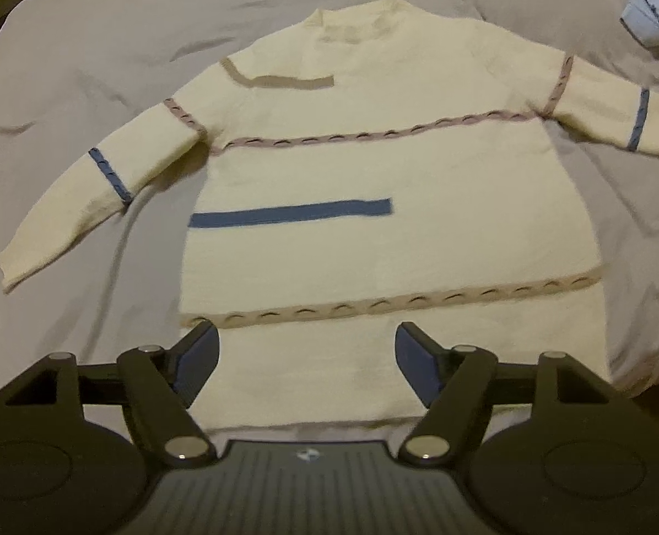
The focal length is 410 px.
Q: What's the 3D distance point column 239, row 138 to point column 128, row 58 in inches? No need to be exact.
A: 12 in.
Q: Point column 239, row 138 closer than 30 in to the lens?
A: Yes.
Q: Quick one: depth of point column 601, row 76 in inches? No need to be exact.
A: 19 in.
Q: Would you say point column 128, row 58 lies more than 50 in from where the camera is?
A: No.
